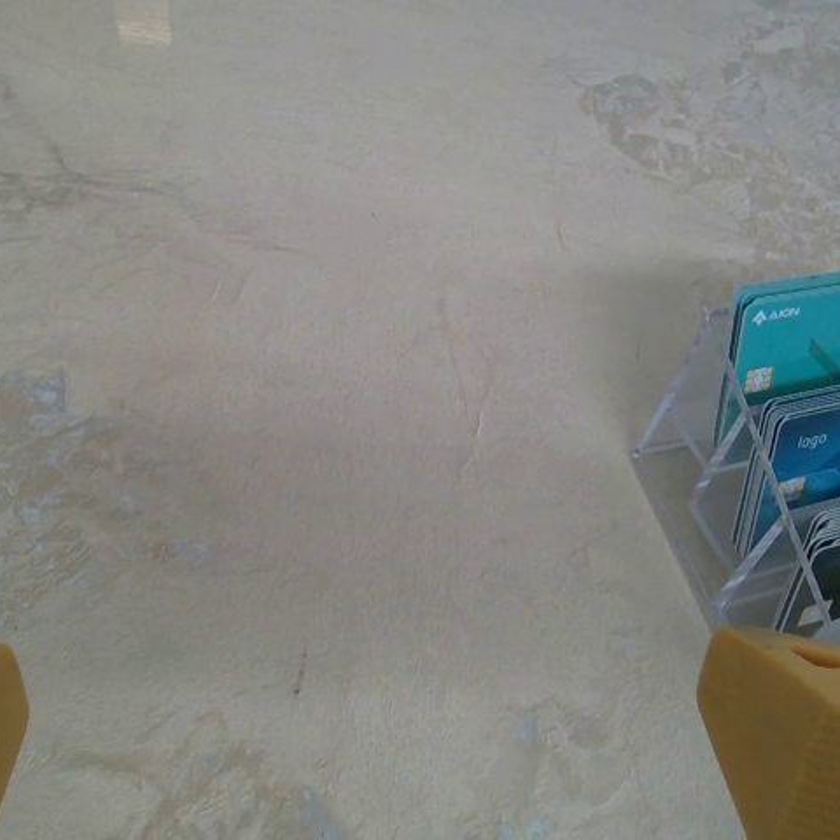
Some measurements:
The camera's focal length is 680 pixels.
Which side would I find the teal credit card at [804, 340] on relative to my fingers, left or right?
Right.
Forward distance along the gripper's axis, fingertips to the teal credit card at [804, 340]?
0.144m.
